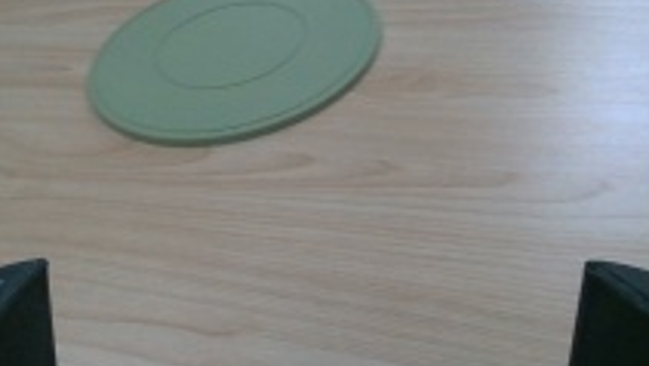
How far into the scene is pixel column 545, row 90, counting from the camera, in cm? approx. 31.1 cm
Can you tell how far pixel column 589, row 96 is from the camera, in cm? approx. 30.3 cm
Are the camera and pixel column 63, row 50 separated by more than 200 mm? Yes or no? yes
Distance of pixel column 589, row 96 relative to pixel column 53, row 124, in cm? approx. 25.8 cm
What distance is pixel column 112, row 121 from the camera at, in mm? approx. 332 mm
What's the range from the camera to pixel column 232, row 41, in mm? approx. 371 mm
